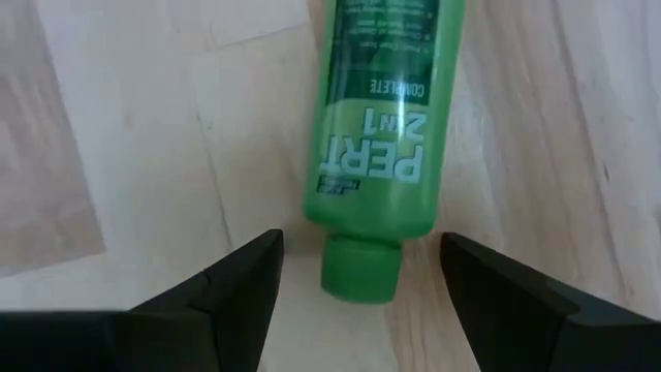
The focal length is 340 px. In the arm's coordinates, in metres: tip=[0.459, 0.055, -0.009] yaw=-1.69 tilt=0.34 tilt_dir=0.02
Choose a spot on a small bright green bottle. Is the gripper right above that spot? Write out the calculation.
Small bright green bottle: pixel (377, 134)
Spot straight below the gripper: (364, 245)
Offset right in the picture ≈ 0.001 m
Offset up in the picture ≈ 0.032 m
Picture right, in the arm's axes = (cos(yaw), sin(yaw)) = (cos(-1.69), sin(-1.69)) = (-0.119, -0.993)
Picture up, in the arm's axes = (-sin(yaw), cos(yaw)) = (0.993, -0.119)
Move = offset right · picture right + offset up · picture up = 0.001 · (-0.119, -0.993) + 0.032 · (0.993, -0.119) = (0.032, -0.005) m
Target = tip + move = (0.459, 0.055) + (0.032, -0.005) = (0.491, 0.050) m
Length of the move = √(0.032² + (-0.005)²) = 0.032 m
Lined up (within 0.02 m)? 0.032 ≥ 0.02, so no
